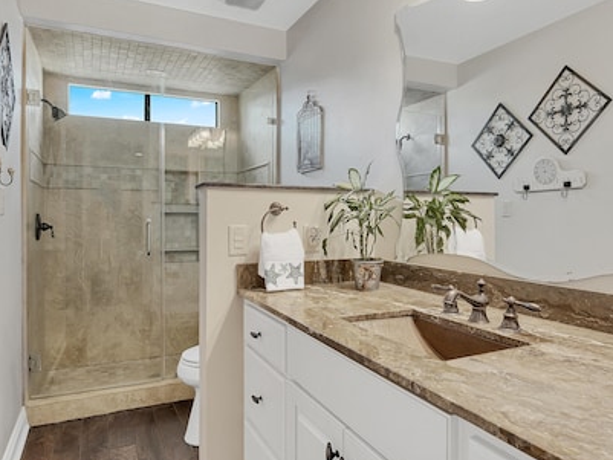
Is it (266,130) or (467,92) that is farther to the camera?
(266,130)

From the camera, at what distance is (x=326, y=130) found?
8.23ft

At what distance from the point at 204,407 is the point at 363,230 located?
100cm

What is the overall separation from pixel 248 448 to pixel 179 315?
5.91ft

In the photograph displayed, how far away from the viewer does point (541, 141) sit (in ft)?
4.20

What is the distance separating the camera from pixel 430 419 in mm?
772

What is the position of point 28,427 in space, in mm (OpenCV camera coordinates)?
(-1570, 1111, 2462)

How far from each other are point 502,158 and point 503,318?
1.78ft

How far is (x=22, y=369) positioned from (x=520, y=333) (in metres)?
2.62

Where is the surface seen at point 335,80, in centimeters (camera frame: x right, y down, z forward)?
(16, -84, 240)

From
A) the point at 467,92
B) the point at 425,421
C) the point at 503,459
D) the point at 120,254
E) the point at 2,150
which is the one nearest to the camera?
the point at 503,459

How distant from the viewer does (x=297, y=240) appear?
178cm

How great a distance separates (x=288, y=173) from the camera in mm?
3076

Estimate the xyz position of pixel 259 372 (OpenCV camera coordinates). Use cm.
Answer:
(-17, 51, 157)

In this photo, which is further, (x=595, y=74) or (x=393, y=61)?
(x=393, y=61)

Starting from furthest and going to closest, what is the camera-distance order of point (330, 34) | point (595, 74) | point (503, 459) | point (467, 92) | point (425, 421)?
point (330, 34)
point (467, 92)
point (595, 74)
point (425, 421)
point (503, 459)

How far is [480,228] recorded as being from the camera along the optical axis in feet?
5.01

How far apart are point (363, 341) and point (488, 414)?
0.41 meters

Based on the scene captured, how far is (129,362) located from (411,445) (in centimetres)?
282

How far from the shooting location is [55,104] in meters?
3.27

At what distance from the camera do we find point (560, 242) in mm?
1247

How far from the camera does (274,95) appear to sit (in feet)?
10.5
